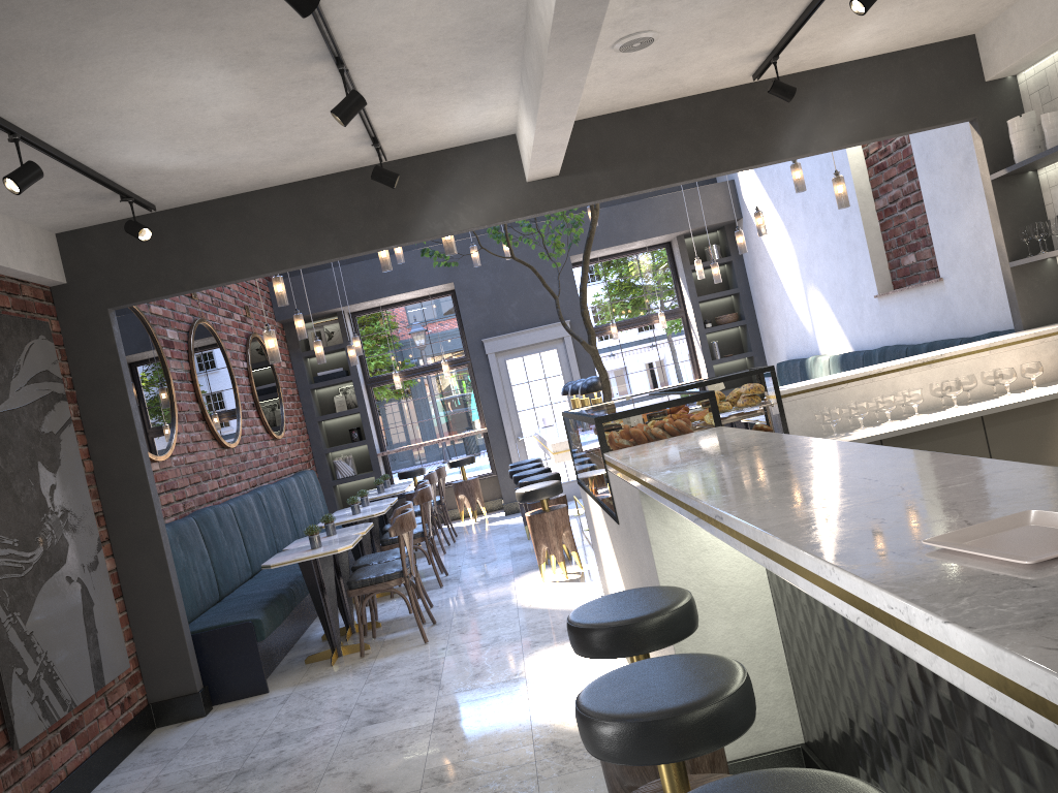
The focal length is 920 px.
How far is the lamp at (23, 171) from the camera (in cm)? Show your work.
Edge pixels: (10, 135), (41, 179)
Real size ≈ 22.0 cm
Size in pixels = √((41 − 10)² + (179 − 135)²) = 54 px
Depth = focal length × real size / size in pixels = 920 × 22.0 / 54 = 374.8 cm
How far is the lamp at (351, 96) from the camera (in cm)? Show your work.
Edge pixels: (339, 69), (365, 107)
Real size ≈ 19.0 cm
Size in pixels = √((365 − 339)² + (107 − 69)²) = 46 px
Depth = focal length × real size / size in pixels = 920 × 19.0 / 46 = 380.0 cm
